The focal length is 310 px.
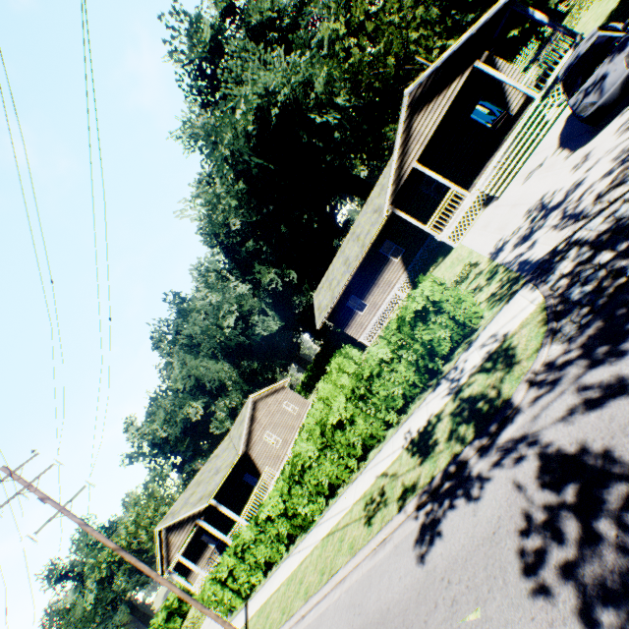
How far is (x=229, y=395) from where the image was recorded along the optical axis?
6306cm

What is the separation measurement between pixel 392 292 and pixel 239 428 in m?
18.2

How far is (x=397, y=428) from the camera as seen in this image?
1029 cm

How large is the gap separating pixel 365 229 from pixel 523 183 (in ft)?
41.2

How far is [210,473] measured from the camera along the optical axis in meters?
25.3

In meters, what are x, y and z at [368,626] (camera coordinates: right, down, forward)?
(1.05, 6.14, 6.19)

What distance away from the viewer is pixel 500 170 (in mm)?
15750

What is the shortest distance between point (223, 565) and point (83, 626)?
87954mm

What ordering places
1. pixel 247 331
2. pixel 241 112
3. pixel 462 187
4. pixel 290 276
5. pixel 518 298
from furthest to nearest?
pixel 247 331
pixel 290 276
pixel 241 112
pixel 462 187
pixel 518 298

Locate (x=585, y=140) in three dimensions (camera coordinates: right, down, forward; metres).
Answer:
(8.52, -5.49, 9.90)

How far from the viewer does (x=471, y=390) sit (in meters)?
7.43

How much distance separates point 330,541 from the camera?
10.0 metres

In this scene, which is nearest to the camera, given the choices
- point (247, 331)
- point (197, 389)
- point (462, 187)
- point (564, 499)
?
point (564, 499)

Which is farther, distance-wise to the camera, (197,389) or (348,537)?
(197,389)

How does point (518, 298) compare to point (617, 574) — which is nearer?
point (617, 574)

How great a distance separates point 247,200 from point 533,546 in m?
35.9

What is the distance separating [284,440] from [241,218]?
24372 millimetres

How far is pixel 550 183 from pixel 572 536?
35.6 ft

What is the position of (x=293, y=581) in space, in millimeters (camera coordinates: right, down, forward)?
(-744, 9392, 11070)

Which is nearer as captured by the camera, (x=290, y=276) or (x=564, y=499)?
(x=564, y=499)

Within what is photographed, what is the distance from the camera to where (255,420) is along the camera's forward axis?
29.0 meters

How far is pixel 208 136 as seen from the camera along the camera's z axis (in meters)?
29.4

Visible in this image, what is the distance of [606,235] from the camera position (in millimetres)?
6172
